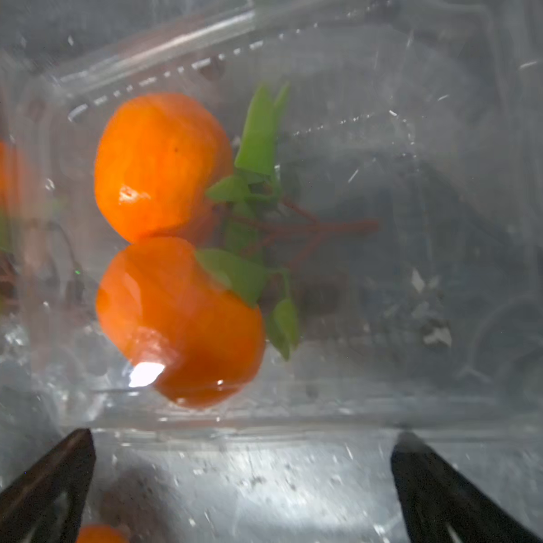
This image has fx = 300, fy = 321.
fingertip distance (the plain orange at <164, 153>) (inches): 4.1
